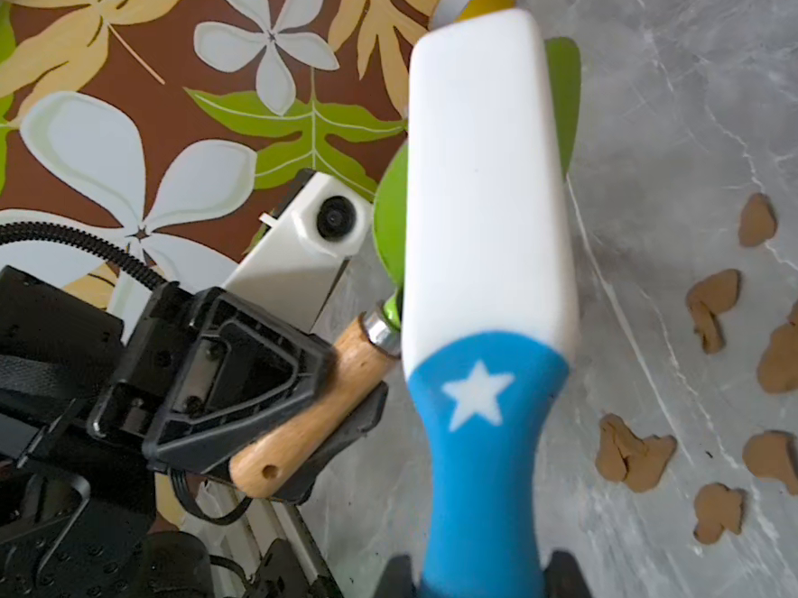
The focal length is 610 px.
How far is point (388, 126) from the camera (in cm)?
73.4
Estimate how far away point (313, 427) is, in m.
0.225
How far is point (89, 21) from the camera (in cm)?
55.3
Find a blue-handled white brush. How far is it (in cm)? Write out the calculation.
Position in the image: (489, 304)
Opposite edges: (414, 398), (553, 399)
Span in pixels = sqrt((553 - 414)^2 + (399 - 398)^2) = 139 px
Physical span ≈ 2.4 cm
Distance from the camera = focal length * physical span / span in pixels = 610 * 2.4 / 139 = 10.5 cm
